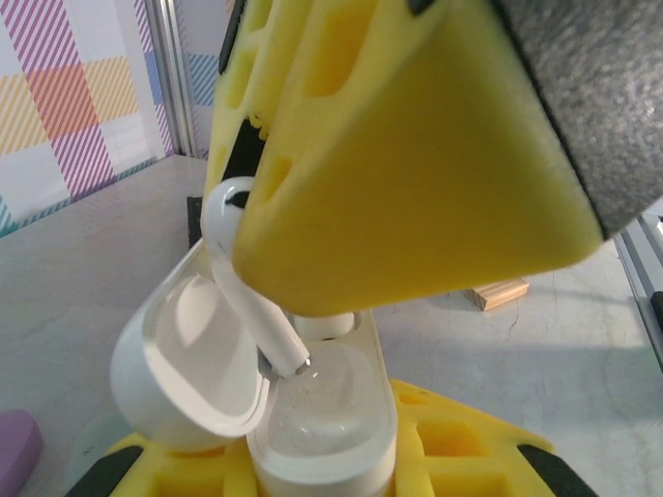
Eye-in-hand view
### Find the real distance, not the image one, between the white charging case at (323, 414) and the earbud at (249, 311). (in centimetres) Round it.
2 cm

### Find the real distance, not the image one, between the spot at pixel (315, 349) and the spot at pixel (589, 307). (in centimetres) Round it.
43 cm

### Find the real distance, not the image one, between the spot at pixel (495, 468) and the spot at pixel (383, 290). (in centimetres) Round it.
3 cm

### Find the real distance, not the image one, between the spot at pixel (106, 28) and the spot at pixel (613, 355). (in centimetres) Round it.
77 cm

### How far back from the lens is the earbud at (249, 311)? (in centimetres) Round it.
6 cm

### Depth reading at the white charging case at (323, 414)? (in centimetres) Round it.
6 cm

### The spot at pixel (106, 28) is it farther from camera than the spot at pixel (315, 349)? True or false?
true

